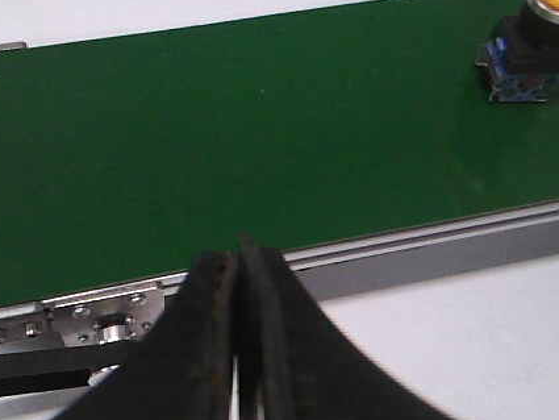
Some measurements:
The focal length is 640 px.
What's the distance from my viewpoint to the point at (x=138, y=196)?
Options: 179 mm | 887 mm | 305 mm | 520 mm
305 mm
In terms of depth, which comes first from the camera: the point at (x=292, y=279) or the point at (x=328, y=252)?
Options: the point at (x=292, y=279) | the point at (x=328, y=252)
the point at (x=292, y=279)
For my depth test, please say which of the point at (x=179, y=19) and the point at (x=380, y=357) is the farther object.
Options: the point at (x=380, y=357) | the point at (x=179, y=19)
the point at (x=179, y=19)
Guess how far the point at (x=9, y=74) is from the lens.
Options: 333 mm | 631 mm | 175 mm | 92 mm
333 mm
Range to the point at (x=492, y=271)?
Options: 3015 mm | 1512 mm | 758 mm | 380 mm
380 mm
